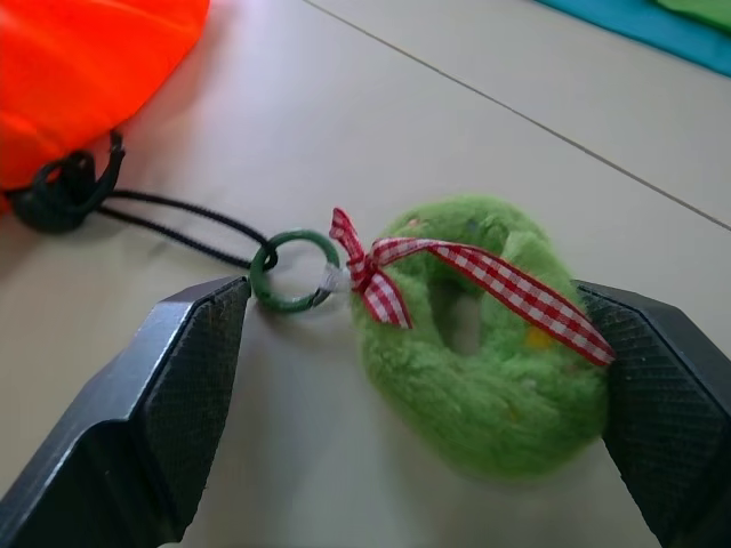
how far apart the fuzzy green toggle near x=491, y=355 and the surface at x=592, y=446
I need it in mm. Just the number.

30

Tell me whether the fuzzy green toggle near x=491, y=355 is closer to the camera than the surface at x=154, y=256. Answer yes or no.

yes

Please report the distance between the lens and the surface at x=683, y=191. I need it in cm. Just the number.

15.2

